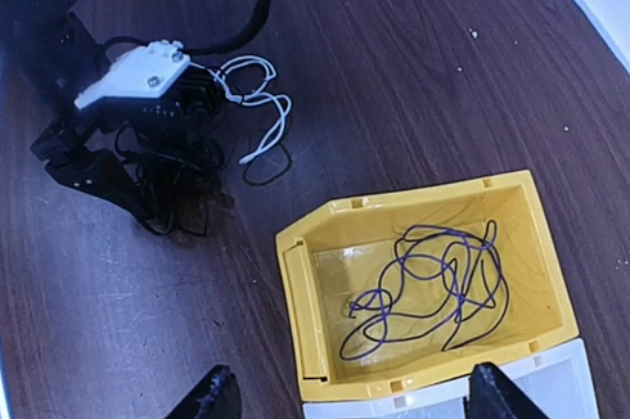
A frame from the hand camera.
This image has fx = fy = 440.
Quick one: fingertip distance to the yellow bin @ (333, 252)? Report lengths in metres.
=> Around 0.237 m.
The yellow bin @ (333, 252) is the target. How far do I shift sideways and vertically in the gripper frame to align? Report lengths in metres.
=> Left 0.013 m; down 0.112 m.
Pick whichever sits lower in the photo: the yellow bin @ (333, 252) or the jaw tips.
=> The jaw tips.
